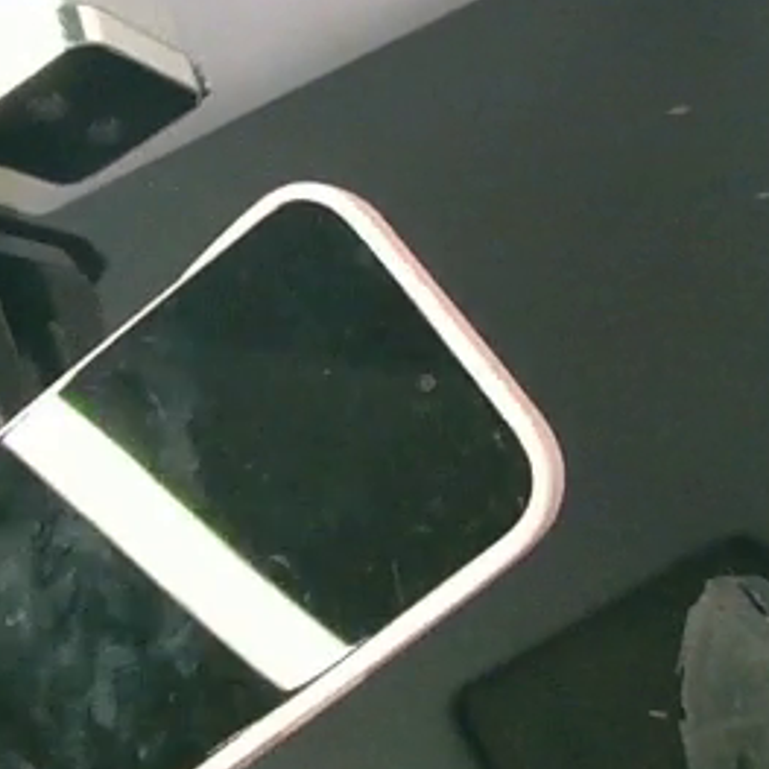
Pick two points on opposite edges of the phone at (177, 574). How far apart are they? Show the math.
Actual size ≈ 7.3 cm
Opposite edges: (38, 398), (297, 727)
Apparent size = √((297 - 38)² + (727 - 398)²) = 419 px
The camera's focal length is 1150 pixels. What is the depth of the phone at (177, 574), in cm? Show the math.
Depth = focal length · actual size / apparent size = 1150 · 7.3 / 419 = 20.0 cm
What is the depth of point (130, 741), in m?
0.19
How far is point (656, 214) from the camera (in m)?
0.62
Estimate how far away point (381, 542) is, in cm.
18.3
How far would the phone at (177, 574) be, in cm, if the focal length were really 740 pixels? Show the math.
Depth = focal length · actual size / apparent size = 740 · 7.3 / 419 = 12.9 cm
